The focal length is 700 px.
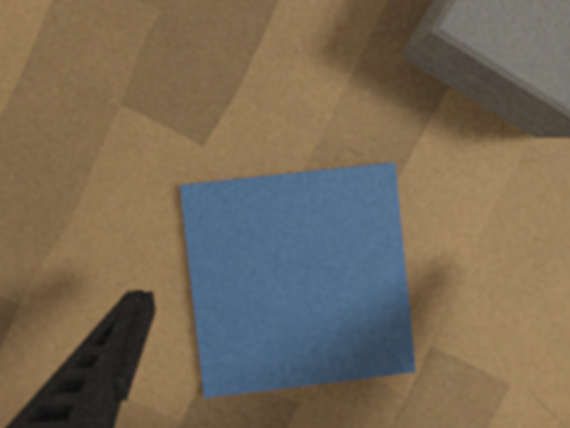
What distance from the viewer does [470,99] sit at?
0.18m

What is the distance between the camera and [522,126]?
17.6 cm

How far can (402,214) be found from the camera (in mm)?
185

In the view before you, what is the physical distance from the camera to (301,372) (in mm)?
185

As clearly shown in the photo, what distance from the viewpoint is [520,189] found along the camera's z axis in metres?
0.18

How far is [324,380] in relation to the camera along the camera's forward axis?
0.608 ft

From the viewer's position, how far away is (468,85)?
0.546ft

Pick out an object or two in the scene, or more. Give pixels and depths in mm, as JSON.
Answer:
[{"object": "tile", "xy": [298, 279], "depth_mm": 183}, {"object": "block", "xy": [554, 6], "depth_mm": 137}]

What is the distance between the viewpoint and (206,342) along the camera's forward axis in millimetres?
185

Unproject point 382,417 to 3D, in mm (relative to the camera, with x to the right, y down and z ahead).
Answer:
(27, 55, 190)
